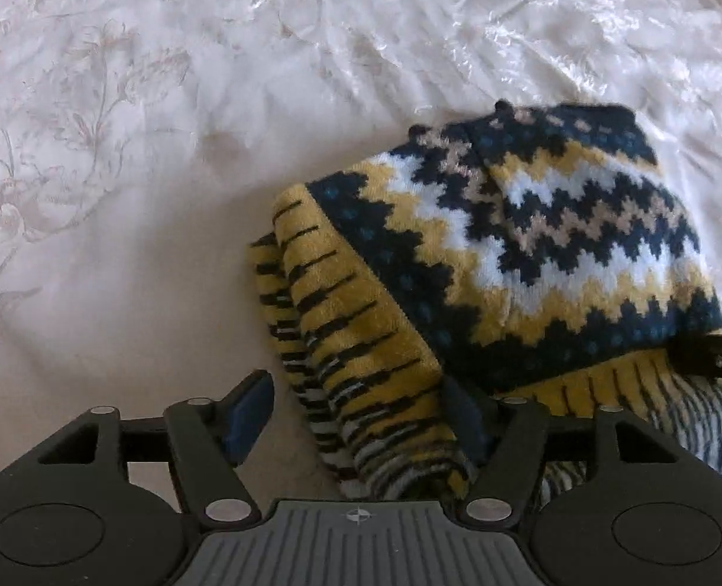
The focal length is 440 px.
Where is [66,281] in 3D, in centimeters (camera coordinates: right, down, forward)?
(-14.8, -0.5, 18.6)

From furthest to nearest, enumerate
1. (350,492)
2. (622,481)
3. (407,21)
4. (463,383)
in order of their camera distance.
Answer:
(407,21) → (350,492) → (463,383) → (622,481)

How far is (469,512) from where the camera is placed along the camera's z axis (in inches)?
2.43

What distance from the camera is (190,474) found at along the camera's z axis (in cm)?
7.1

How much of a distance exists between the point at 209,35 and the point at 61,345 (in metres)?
0.23

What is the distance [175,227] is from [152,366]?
71 millimetres

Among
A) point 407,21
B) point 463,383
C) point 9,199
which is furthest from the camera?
point 407,21

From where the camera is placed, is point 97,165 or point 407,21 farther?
point 407,21

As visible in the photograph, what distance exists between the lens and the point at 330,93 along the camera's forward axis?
0.24 metres

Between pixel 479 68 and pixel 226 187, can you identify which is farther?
pixel 479 68

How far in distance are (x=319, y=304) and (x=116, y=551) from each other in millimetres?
115

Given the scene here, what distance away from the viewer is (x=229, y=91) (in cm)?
23.9

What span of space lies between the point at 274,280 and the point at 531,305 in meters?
0.10

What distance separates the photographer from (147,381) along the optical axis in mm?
167

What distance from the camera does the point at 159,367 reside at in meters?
0.17

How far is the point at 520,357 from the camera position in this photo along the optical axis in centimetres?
14.3

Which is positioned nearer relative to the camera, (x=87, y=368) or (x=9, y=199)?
(x=87, y=368)

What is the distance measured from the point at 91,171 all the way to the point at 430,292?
20.3cm

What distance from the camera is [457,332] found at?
0.475 feet

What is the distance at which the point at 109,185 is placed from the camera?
211mm

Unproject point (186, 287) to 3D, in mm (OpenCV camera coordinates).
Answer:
(-78, -2, 187)

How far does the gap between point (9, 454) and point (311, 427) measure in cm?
14.8

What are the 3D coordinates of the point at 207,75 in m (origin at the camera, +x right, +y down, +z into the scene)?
(-0.097, -0.136, 0.242)
